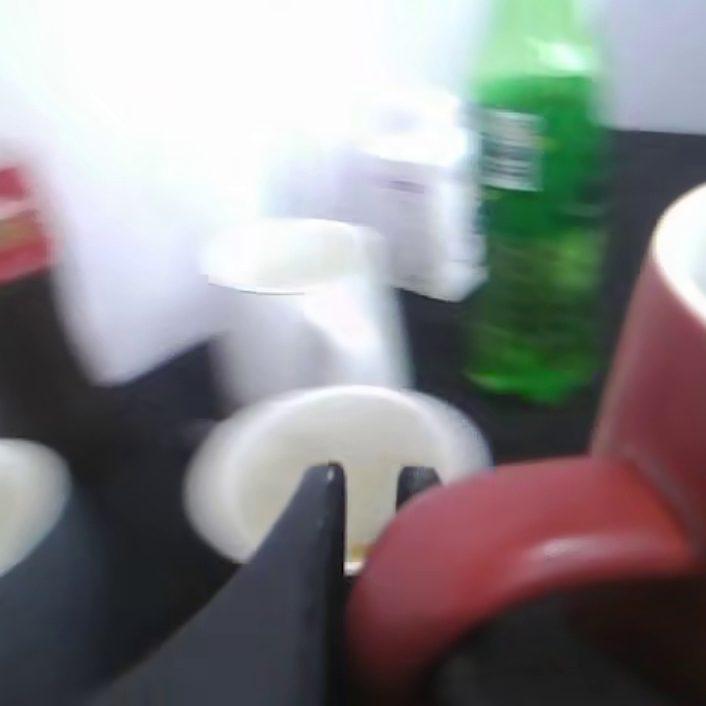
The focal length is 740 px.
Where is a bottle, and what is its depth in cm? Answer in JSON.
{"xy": [537, 353], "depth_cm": 35.6}
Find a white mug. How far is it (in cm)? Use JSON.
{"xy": [311, 317], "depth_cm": 32.0}
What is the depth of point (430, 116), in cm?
44.2
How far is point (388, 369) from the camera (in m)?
0.357
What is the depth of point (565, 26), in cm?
28.9
